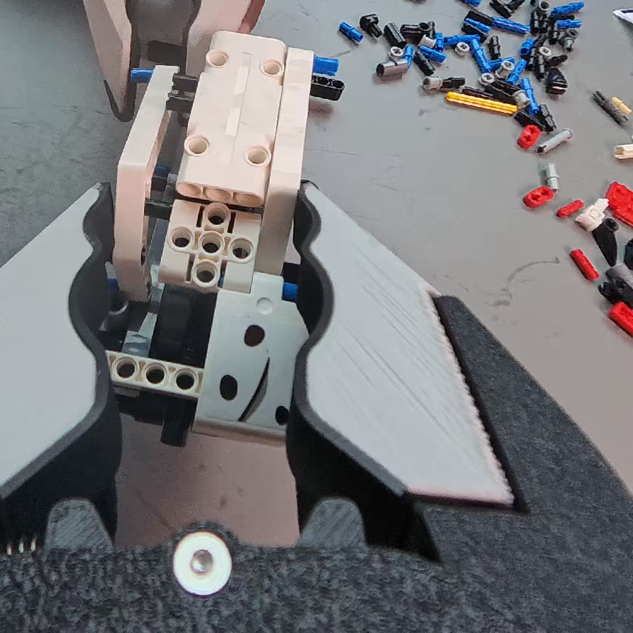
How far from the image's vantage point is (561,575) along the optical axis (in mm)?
67

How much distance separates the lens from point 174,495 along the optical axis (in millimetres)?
180

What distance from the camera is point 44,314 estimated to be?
0.266 ft

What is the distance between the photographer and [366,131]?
0.264 metres

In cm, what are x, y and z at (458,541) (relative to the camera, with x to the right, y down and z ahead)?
(1.5, 2.5, 6.7)

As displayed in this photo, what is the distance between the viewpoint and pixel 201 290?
0.420 feet

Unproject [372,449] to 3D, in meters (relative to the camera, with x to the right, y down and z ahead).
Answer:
(0.006, 0.017, 0.074)

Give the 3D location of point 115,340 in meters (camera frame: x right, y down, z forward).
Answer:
(-0.056, 0.007, 0.134)

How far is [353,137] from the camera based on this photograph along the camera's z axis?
26.1cm

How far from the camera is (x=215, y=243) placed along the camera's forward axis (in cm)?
13.1

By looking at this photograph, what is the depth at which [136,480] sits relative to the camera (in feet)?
0.581

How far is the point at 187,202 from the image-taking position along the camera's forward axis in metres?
0.128
